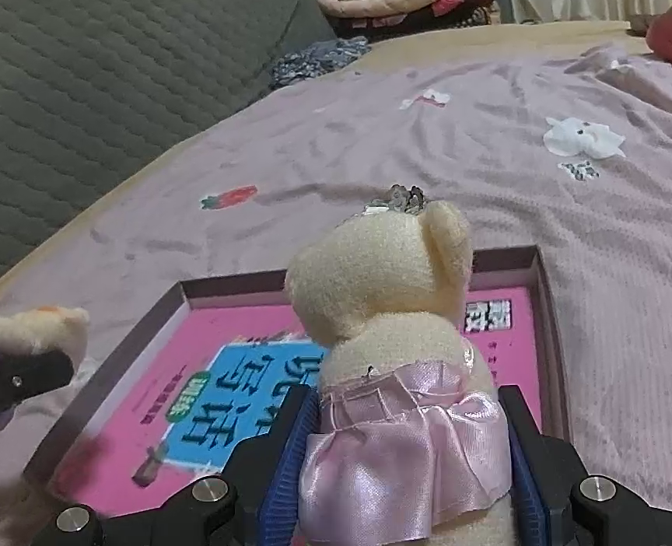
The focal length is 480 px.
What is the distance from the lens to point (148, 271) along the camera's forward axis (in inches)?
19.42

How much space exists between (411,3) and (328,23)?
13.57 inches

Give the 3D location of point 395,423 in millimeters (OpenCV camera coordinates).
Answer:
(11, 30, 93)

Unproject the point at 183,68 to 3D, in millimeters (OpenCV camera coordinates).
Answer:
(-377, -478, 1033)

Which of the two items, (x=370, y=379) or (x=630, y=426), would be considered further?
(x=630, y=426)

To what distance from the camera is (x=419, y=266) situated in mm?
118

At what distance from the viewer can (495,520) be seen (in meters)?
0.080

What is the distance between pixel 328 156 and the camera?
60.7 centimetres

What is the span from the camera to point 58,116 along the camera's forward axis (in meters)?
0.739

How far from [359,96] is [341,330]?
0.778 m

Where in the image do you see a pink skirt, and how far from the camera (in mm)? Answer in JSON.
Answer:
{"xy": [404, 472], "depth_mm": 87}

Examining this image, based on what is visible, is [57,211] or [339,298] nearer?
[339,298]

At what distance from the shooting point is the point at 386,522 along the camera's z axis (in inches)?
3.28

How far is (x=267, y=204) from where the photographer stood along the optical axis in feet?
1.787

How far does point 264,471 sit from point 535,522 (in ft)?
0.161

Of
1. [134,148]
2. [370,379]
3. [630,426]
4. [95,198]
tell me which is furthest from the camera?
[134,148]

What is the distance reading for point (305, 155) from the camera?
0.637 meters

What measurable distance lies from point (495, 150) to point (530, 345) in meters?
0.303
